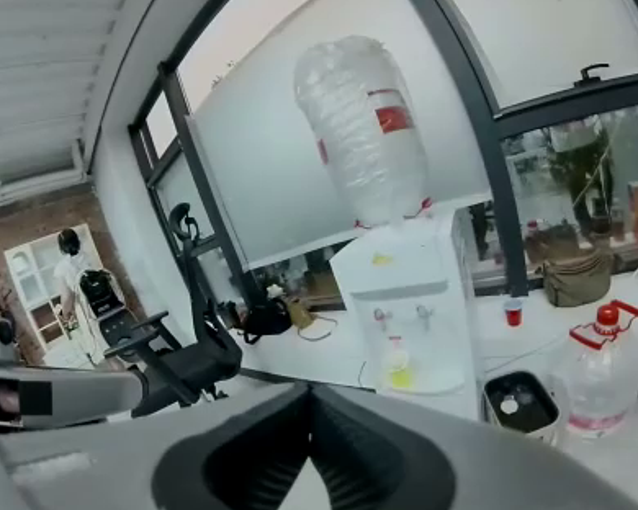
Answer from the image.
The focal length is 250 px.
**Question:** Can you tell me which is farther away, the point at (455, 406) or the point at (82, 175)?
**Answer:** The point at (82, 175)

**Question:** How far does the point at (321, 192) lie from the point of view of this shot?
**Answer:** 1.32 m

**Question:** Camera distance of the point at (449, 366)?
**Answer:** 0.58 m

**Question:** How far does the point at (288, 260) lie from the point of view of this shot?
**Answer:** 1.69 m

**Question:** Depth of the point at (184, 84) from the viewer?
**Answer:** 1.62 m

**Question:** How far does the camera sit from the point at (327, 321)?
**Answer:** 1.36 m

